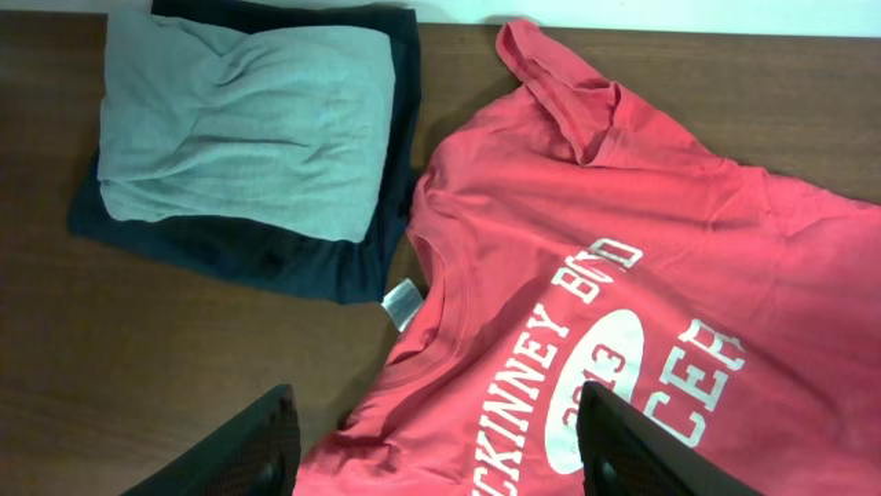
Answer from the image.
What distance separates the dark blue garment seen at (240, 250) from the camera? Reply in plain English. Answer: The dark blue garment seen at (240, 250) sits about 0.359 m away.
In gripper-forward terms, how far away is the T-shirt seen at (647, 269) from the tips? Reply in plain English. Answer: About 0.274 m, forward only.
Please say whether the T-shirt seen at (647, 269) lies to the right of the robot's hand. Answer: Yes.
What's the left-right separation from the fingertips to the dark blue garment seen at (240, 250)? Reply in plain English. Answer: Close to 0.161 m to the left.
